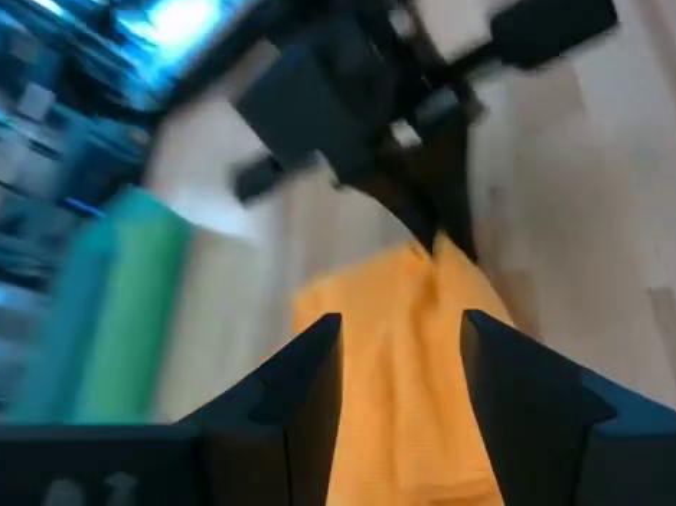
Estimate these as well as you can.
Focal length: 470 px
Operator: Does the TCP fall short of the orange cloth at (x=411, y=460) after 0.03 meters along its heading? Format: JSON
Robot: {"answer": true}
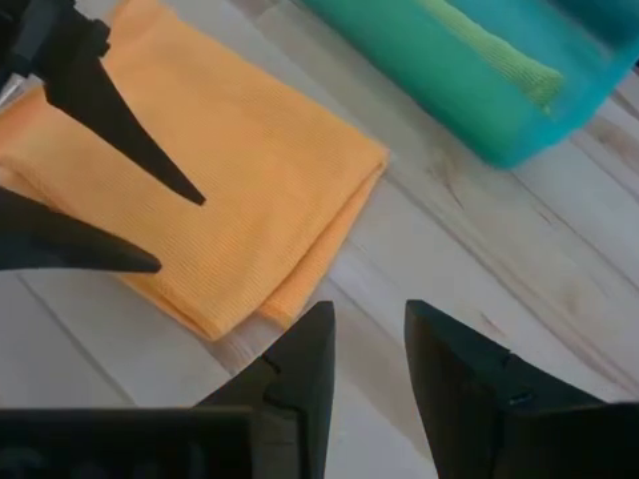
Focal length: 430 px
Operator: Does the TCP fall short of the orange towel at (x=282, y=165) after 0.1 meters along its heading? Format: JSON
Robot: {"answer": true}
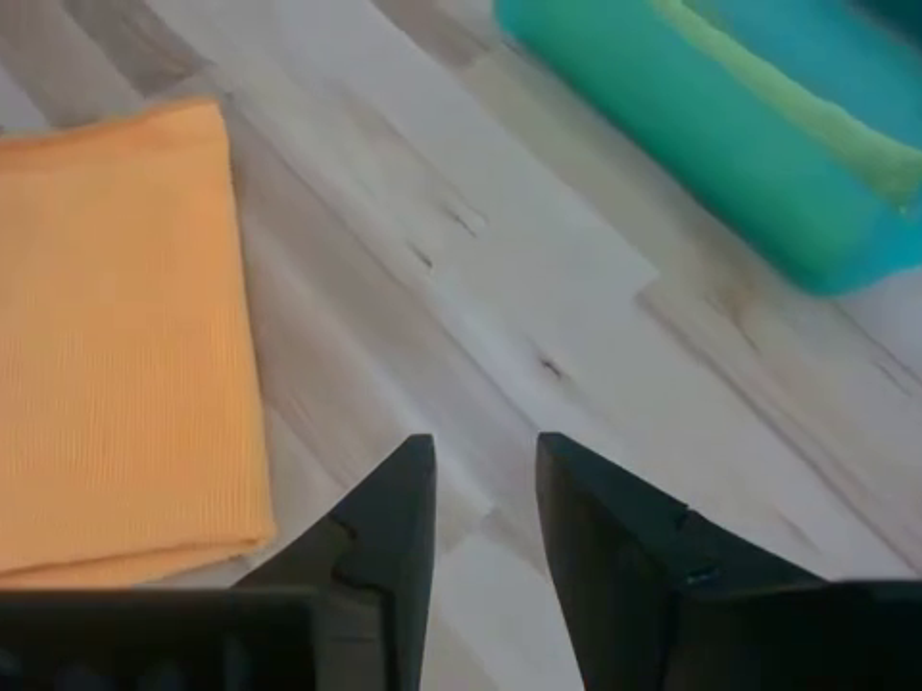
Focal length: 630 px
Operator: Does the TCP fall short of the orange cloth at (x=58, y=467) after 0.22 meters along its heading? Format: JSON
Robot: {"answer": false}
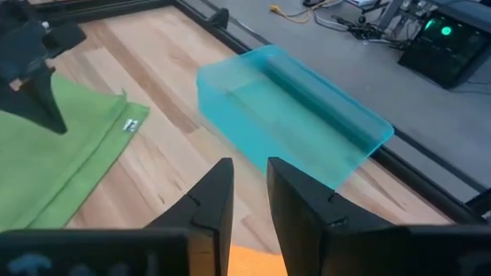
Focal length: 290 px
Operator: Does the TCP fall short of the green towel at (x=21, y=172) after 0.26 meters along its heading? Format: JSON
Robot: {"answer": false}
